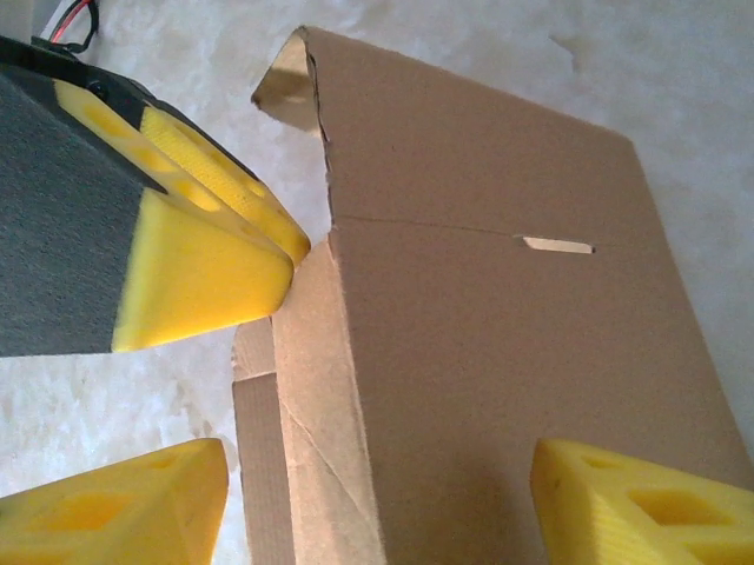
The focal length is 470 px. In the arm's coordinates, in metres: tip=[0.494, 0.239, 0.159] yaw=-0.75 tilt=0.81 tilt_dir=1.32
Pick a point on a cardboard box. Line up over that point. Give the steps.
Cardboard box: pixel (441, 341)
Where the gripper would land: (380, 462)
Error right in the image ≈ 0.011 m
Error up in the image ≈ 0.025 m
Image right, in the arm's axes = (cos(yaw), sin(yaw)) = (cos(-0.75), sin(-0.75)) = (0.732, -0.682)
Image up, in the arm's axes = (-sin(yaw), cos(yaw)) = (0.682, 0.732)
Move = error right × image right + error up × image up = 0.011 × (0.732, -0.682) + 0.025 × (0.682, 0.732) = (0.025, 0.011) m
New position = tip + move = (0.494, 0.239) + (0.025, 0.011) = (0.519, 0.250) m
Length of the move = √(0.025² + 0.011²) = 0.027 m
Lined up before the move (within 0.02 m)? 0.027 ≥ 0.02, so no
